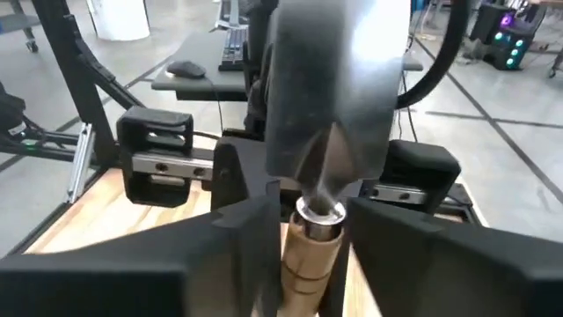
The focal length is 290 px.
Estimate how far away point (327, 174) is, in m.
0.09
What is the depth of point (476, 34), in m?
4.17
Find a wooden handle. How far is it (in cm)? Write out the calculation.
Pixel: (310, 254)
Edge pixels: (281, 263), (329, 276)
Size in pixels = √((329 - 281)² + (276 - 263)²) = 50 px
Physical size ≈ 1.8 cm
Distance from the camera = focal length · physical size / size in pixels = 290 · 1.8 / 50 = 10.4 cm
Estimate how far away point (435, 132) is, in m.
2.44
